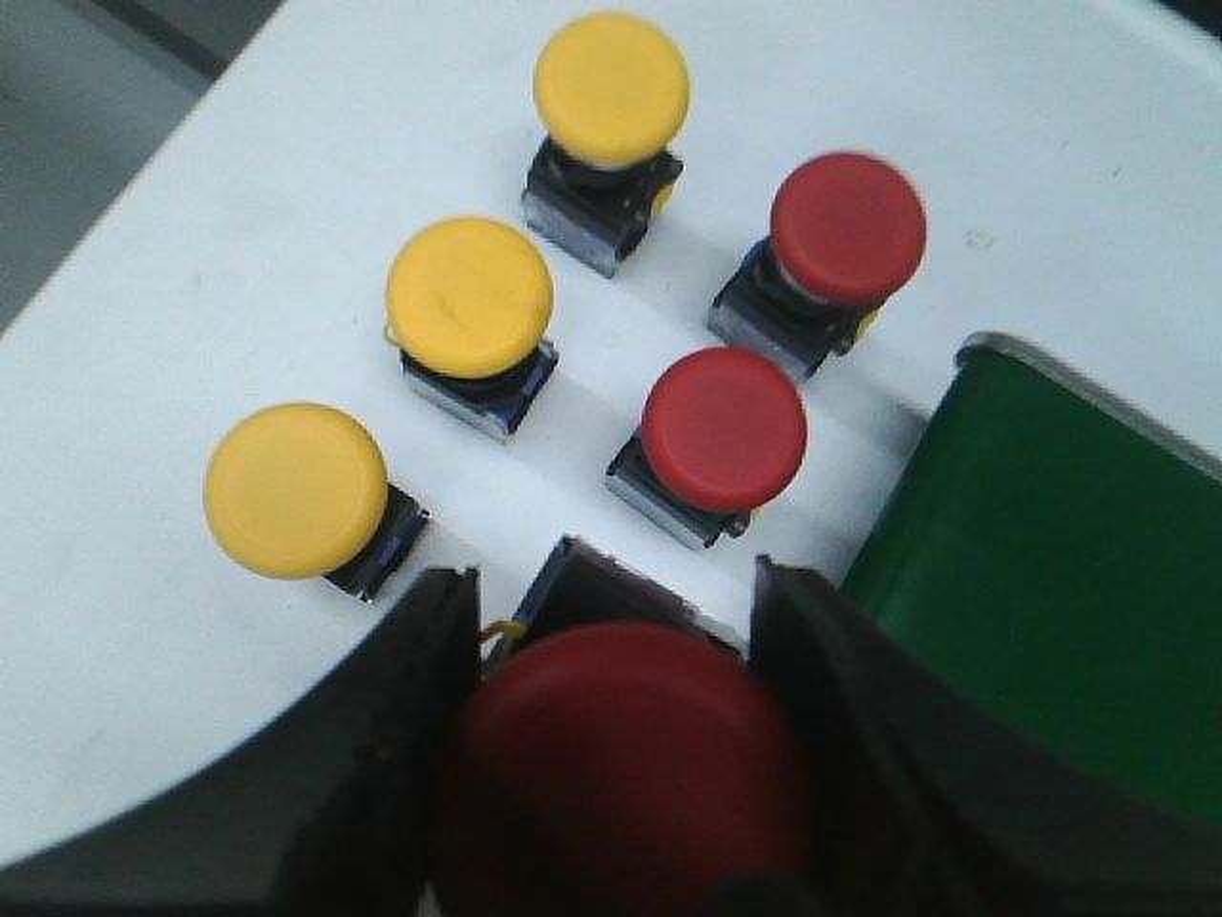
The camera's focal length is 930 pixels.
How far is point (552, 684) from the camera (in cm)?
9.9
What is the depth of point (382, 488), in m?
0.205
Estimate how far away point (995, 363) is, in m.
0.229
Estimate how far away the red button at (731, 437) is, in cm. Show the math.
Real size ≈ 3.7 cm
Edges: (666, 372), (782, 488)
Size in the image = √((782 - 666)² + (488 - 372)²) = 164 px
Depth = focal length · real size / size in the image = 930 · 3.7 / 164 = 21.0 cm
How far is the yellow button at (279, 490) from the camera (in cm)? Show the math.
Real size ≈ 3.8 cm
Edges: (205, 490), (386, 490)
Size in the image = 386 - 205 = 181 px
Depth = focal length · real size / size in the image = 930 · 3.8 / 181 = 19.5 cm
